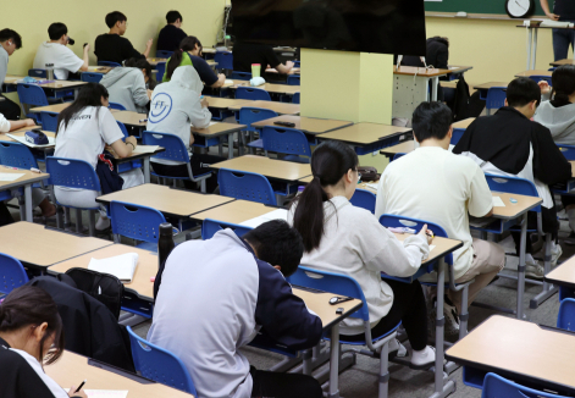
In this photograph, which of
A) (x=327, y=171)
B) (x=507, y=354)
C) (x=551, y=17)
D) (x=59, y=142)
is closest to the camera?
(x=507, y=354)

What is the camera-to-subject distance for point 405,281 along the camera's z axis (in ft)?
11.0

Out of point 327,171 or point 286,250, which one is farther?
point 327,171

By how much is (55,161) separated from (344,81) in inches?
106

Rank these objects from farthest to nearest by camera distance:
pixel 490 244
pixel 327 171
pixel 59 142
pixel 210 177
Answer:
pixel 210 177 → pixel 59 142 → pixel 490 244 → pixel 327 171

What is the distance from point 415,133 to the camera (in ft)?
13.2

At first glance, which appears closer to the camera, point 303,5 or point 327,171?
point 327,171

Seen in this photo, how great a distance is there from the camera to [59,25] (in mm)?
9433

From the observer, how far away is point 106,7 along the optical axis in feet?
35.5

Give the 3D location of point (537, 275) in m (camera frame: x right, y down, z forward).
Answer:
(1.60, 0.49, 4.87)

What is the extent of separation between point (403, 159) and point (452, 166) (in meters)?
0.26

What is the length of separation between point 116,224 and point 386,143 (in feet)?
8.45

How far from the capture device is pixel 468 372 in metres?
2.59

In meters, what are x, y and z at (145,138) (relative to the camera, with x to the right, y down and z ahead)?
(-1.12, -0.48, 5.99)

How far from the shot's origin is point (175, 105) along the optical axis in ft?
19.9

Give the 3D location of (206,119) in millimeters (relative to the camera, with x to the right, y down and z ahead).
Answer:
(-670, -665, 6320)

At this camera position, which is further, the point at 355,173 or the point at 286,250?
the point at 355,173

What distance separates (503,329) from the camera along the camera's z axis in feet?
9.01

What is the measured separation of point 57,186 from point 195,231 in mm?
1197

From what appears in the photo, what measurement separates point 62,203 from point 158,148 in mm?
853

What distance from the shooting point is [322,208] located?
10.4 ft

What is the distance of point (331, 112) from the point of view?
6.73m

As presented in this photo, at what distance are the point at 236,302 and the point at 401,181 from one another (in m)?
1.68
